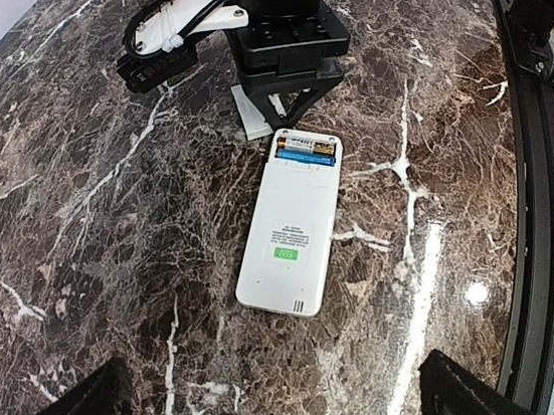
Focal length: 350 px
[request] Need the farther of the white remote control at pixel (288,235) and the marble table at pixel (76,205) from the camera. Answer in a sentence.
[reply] As for the white remote control at pixel (288,235) and the marble table at pixel (76,205), the farther away is the marble table.
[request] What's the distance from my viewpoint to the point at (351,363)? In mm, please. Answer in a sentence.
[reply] The camera sees the point at (351,363) at a depth of 208 mm.
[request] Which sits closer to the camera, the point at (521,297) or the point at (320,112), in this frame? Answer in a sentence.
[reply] Of the point at (521,297) and the point at (320,112), the camera is closer to the point at (521,297).
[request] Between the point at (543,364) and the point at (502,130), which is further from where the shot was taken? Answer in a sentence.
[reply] Given the point at (502,130) and the point at (543,364), the farther one from the lens is the point at (502,130).
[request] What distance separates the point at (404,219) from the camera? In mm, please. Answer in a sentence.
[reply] The range from the camera to the point at (404,219) is 246 mm.
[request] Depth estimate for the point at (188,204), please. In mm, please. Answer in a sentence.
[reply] The point at (188,204) has a depth from the camera of 256 mm.
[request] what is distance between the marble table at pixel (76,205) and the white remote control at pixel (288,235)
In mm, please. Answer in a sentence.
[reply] The actual distance between the marble table at pixel (76,205) and the white remote control at pixel (288,235) is close to 180 mm.
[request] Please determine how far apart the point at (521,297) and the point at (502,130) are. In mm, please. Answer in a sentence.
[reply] In the real scene, the point at (521,297) and the point at (502,130) are separated by 157 mm, point to point.
